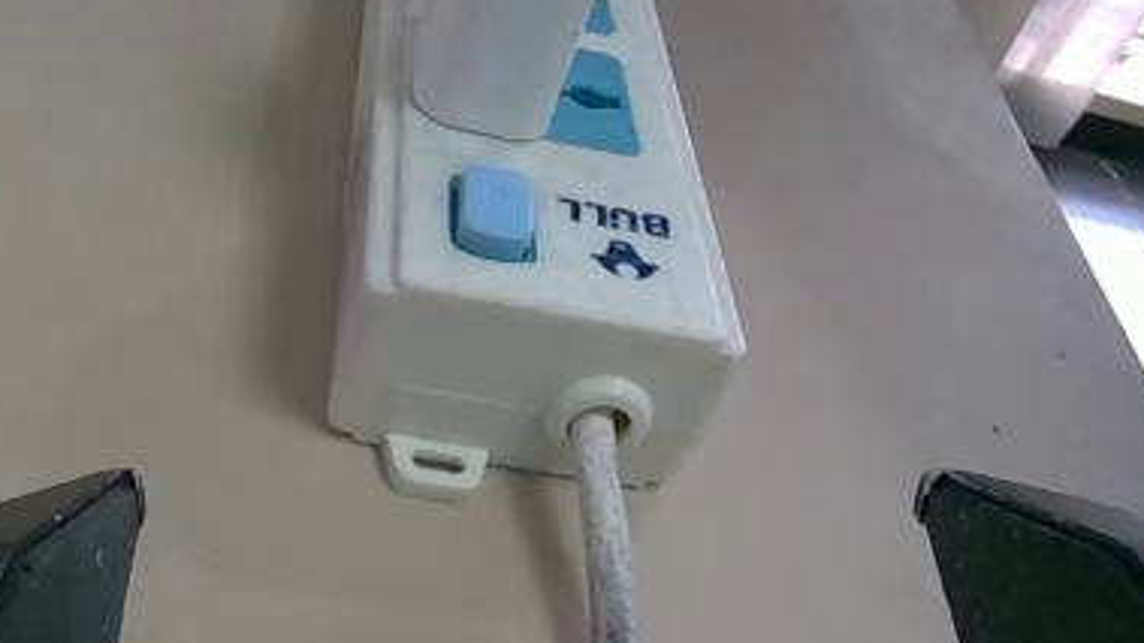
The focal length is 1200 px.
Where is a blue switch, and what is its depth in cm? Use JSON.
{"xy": [490, 203], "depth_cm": 17.0}
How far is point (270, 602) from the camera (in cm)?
16.1
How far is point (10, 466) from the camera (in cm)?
16.4
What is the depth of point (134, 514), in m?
0.102
